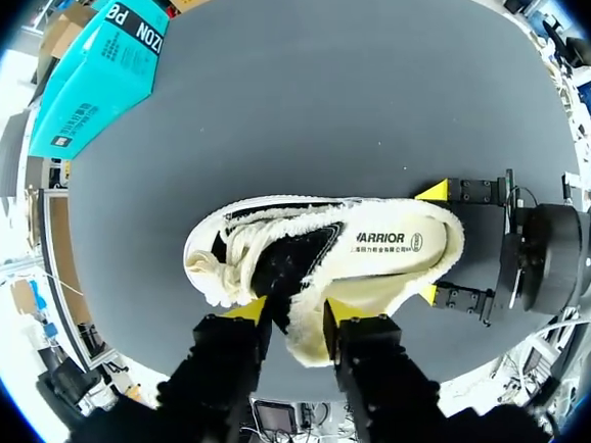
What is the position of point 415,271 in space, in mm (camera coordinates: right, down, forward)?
(110, 46, 173)

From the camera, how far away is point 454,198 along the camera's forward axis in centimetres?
15.1

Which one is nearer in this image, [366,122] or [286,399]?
[366,122]

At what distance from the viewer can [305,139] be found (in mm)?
208

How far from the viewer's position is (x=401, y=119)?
190 mm

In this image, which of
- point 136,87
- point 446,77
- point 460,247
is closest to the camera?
point 460,247

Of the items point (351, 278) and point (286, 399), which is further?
point (286, 399)

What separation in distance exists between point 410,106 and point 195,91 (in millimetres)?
263

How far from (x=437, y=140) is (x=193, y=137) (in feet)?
0.918

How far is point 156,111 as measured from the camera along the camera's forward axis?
0.777 feet

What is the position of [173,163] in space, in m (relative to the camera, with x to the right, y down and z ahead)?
(-0.154, -0.073, 0.235)

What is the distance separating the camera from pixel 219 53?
0.711 feet

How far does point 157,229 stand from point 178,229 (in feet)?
0.127

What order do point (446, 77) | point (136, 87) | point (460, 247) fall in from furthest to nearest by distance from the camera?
1. point (136, 87)
2. point (446, 77)
3. point (460, 247)

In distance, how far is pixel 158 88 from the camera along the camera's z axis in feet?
0.771

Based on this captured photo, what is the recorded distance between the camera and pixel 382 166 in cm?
19.7

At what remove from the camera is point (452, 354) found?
19.3 cm

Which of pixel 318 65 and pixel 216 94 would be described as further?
pixel 216 94

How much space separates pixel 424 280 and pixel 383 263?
41 mm

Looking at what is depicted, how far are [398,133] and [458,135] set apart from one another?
0.263ft

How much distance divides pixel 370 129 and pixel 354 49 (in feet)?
0.368

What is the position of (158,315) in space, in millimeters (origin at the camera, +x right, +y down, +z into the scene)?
(-209, 144, 259)

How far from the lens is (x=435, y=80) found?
17.7cm
